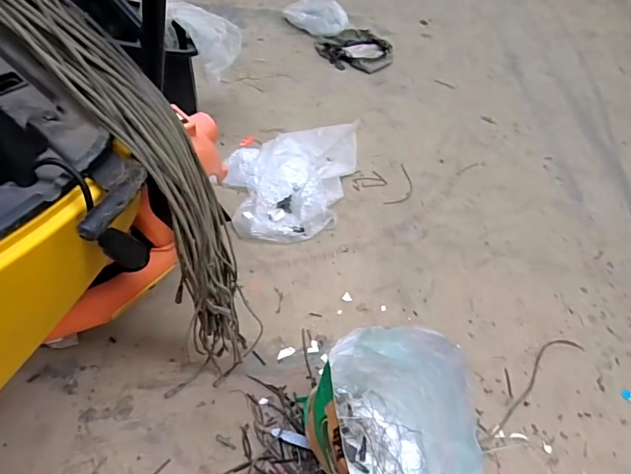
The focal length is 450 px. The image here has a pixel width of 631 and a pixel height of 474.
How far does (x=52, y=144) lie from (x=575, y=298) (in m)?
1.054

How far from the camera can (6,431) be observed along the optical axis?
0.755m

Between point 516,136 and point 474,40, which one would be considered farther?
point 474,40

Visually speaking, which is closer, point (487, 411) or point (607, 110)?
point (487, 411)

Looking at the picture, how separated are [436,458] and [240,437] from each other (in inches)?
12.73

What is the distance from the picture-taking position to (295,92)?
1.574 metres

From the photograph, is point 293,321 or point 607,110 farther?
point 607,110

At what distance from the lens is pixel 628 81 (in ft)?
5.472

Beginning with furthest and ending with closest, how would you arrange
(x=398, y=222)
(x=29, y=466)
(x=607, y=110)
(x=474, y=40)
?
(x=474, y=40) > (x=607, y=110) > (x=398, y=222) > (x=29, y=466)

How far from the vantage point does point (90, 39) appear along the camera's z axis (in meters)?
0.416

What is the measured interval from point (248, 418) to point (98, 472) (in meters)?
0.246

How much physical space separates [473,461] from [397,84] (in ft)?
4.152

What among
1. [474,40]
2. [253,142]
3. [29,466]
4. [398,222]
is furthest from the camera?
[474,40]

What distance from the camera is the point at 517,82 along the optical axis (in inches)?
65.97

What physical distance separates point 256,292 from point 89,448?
1.336 ft

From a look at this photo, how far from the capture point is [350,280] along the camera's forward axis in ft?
3.290

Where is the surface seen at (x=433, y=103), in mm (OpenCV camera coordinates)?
(386, -439, 1463)

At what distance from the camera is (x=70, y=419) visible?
2.536 ft

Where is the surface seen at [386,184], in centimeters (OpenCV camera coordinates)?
(19.6, -14.3, 122.8)

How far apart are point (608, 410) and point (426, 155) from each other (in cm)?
77.7

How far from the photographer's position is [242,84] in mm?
1552

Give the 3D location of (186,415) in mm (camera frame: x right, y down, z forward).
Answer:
(-226, 313, 783)

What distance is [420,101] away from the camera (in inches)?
57.82
